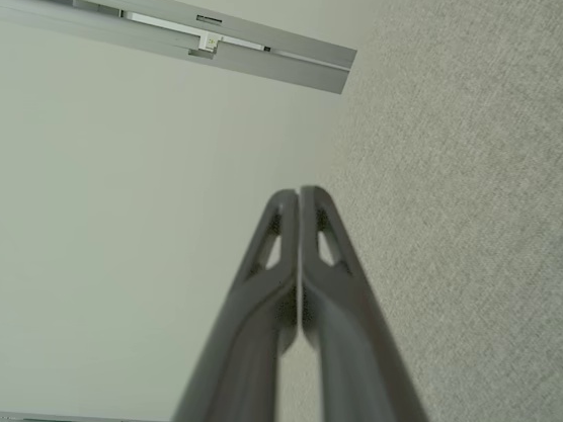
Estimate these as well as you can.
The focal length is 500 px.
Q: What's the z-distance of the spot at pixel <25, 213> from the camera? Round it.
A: 84cm or so.
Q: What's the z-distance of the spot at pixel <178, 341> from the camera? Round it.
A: 110cm or so.
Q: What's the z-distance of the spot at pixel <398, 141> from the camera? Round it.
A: 30cm or so.
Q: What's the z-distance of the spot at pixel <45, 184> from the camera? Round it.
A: 82cm or so.
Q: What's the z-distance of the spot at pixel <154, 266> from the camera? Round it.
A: 96cm or so.
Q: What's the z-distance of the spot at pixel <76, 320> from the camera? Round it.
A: 103cm or so.
